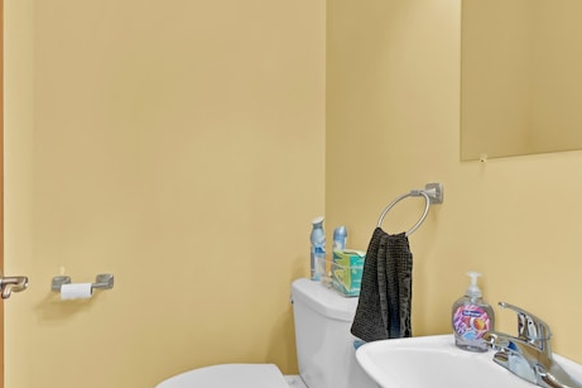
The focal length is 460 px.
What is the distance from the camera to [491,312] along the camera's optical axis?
1.03 m

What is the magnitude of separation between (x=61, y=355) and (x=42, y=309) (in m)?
0.19

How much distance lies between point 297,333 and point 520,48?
1069 millimetres

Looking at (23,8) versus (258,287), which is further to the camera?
(258,287)

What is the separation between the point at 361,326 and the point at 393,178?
1.65ft

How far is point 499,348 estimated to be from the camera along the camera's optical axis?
3.03 ft

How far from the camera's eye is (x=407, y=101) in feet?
4.62

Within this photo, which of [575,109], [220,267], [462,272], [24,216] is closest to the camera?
[575,109]

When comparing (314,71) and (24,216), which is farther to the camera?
(314,71)

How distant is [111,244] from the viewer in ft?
5.54

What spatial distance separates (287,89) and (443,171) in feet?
2.90

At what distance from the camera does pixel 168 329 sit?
1.74 m

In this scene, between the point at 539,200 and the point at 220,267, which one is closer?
the point at 539,200

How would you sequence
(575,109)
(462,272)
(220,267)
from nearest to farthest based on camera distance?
(575,109), (462,272), (220,267)

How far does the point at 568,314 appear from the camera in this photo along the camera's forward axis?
0.88 metres

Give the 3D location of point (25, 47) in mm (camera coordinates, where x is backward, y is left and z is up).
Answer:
(-1555, 916, 504)

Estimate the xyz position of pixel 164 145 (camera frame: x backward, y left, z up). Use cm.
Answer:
(-176, 49, 18)

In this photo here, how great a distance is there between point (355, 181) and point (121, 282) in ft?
3.15

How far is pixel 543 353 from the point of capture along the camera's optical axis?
847 millimetres

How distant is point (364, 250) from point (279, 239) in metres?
0.43

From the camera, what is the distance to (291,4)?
1.94m

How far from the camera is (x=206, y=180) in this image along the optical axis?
1803mm

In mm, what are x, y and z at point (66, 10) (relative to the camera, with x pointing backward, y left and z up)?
(-1666, 825, 669)
